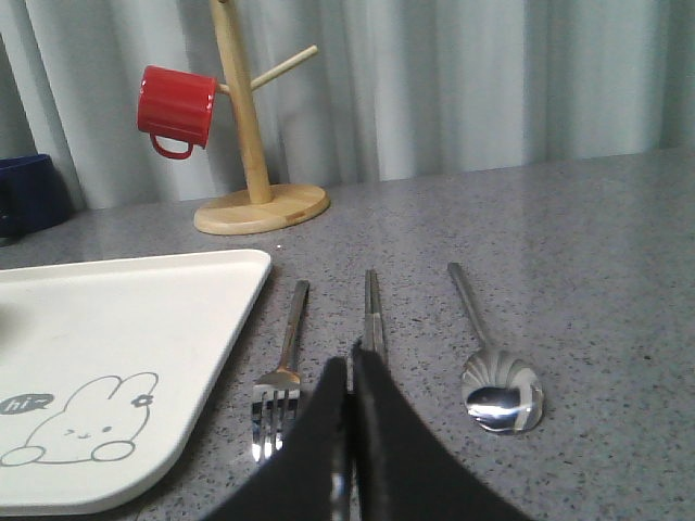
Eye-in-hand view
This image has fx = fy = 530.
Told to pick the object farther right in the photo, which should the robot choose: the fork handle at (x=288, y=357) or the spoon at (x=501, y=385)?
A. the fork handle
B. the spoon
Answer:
B
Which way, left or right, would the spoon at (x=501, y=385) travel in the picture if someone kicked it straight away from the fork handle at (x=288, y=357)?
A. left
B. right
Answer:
B
